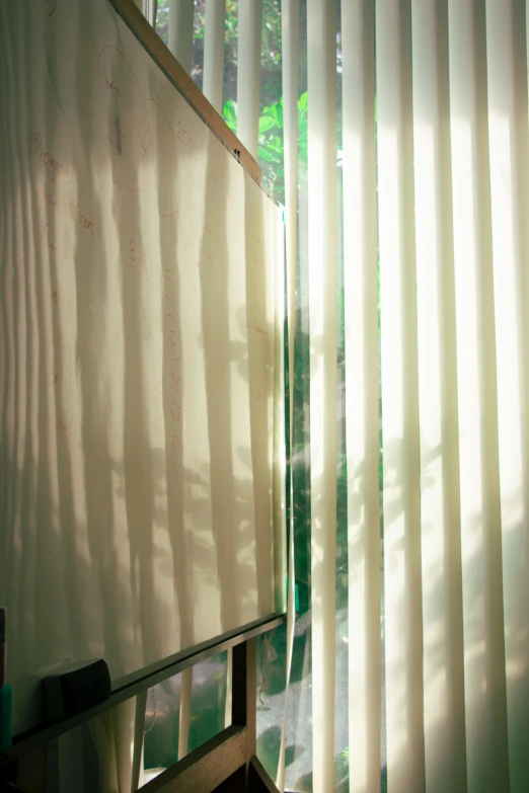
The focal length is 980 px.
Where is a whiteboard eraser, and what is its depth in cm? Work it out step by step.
Location: (75, 689)
Opposite edges: (44, 708), (107, 670)
Apparent span = √((107 − 44)² + (708 − 670)²) = 74 px
Physical span ≈ 10.0 cm
Distance from the camera = focal length × physical span / apparent span = 980 × 10.0 / 74 = 132.4 cm
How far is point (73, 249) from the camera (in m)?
1.411
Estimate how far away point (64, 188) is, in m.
1.394
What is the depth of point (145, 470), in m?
1.576
